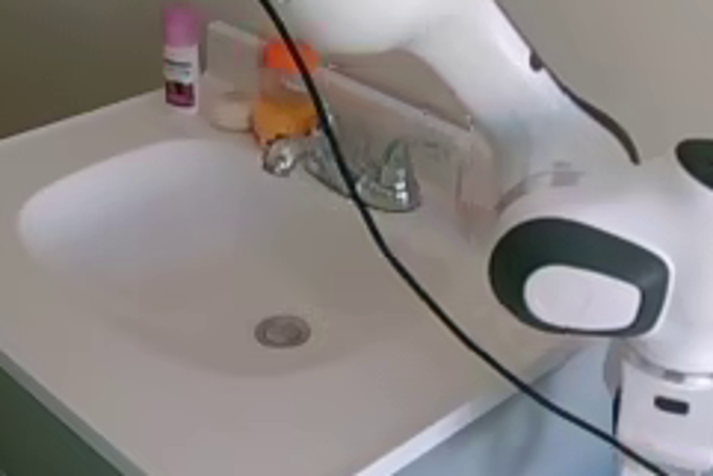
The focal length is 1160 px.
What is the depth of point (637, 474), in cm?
72.5
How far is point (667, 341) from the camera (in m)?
0.724
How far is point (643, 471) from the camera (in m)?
0.725
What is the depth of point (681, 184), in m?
0.670
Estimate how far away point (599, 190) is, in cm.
68.8
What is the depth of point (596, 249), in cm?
67.4
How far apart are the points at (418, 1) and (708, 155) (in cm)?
19.8
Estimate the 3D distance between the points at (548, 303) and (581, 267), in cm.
3.2
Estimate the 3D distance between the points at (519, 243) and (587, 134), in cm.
12.1
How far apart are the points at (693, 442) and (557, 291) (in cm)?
12.8
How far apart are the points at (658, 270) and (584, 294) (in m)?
0.045
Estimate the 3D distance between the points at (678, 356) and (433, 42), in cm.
24.7
